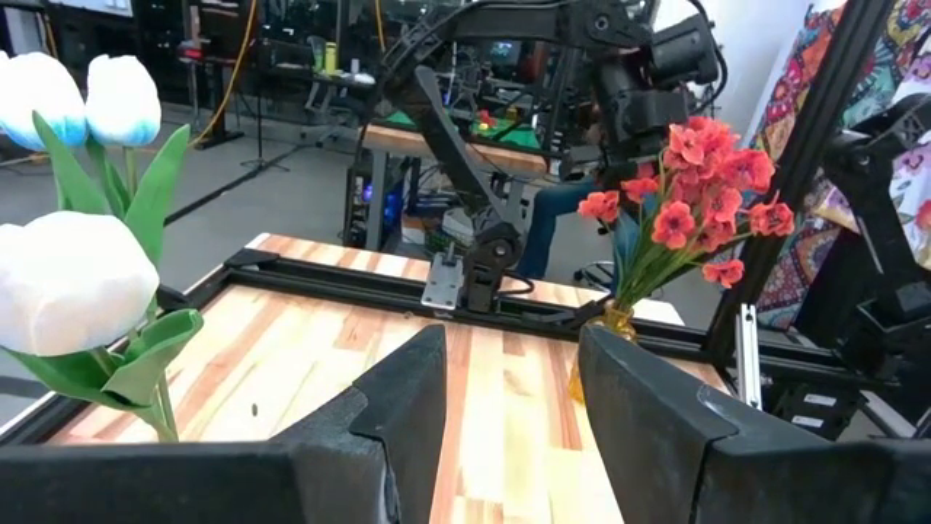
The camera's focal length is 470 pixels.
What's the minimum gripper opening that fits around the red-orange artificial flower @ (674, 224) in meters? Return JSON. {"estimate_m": 0.031}
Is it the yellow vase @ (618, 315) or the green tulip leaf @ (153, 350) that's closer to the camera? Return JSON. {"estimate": "green tulip leaf"}
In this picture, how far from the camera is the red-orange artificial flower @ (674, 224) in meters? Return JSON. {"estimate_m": 0.399}
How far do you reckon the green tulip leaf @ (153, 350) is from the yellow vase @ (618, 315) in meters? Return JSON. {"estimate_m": 0.475}
